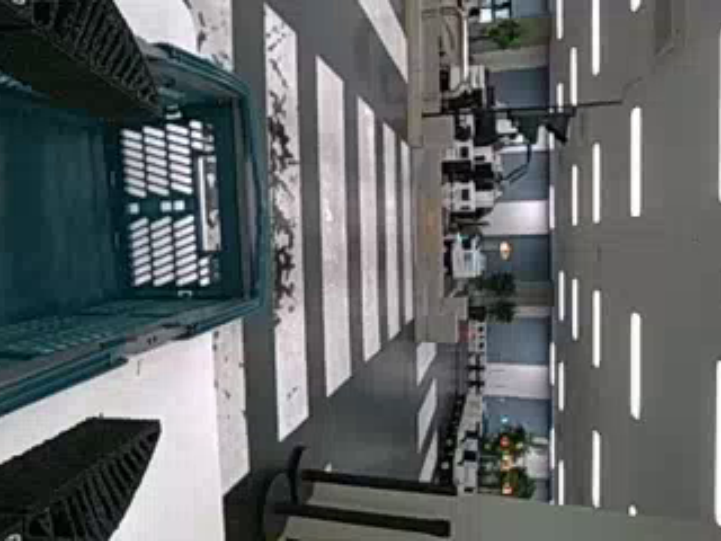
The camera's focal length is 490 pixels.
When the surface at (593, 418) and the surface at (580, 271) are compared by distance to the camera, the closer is the surface at (593, 418).
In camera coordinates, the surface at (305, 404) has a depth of 293cm.
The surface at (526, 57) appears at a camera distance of 1325cm.
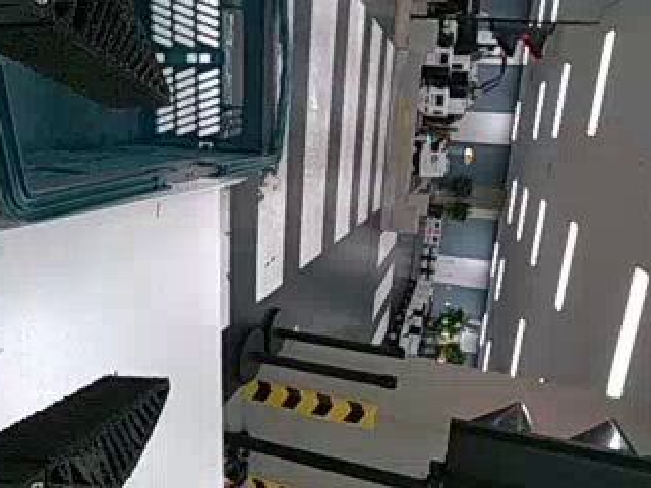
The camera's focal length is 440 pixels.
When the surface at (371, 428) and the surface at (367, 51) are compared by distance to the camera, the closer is the surface at (371, 428).
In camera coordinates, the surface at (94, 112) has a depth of 42cm.
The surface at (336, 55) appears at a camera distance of 358cm.
